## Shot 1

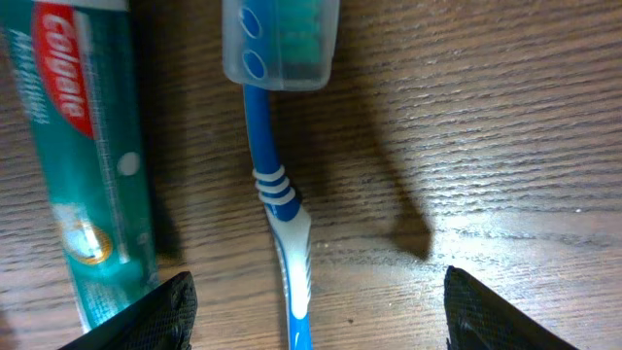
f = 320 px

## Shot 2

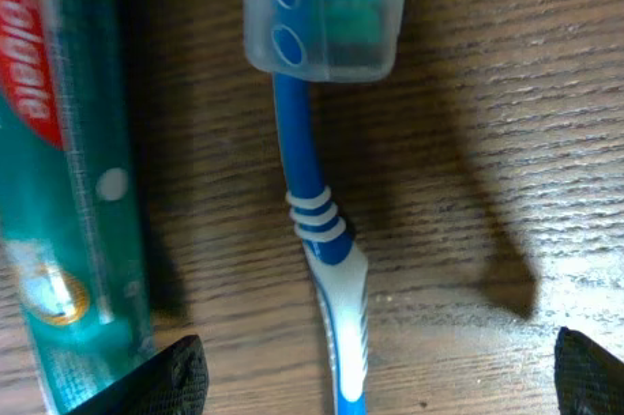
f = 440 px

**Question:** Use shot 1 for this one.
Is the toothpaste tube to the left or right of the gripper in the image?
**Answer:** Left

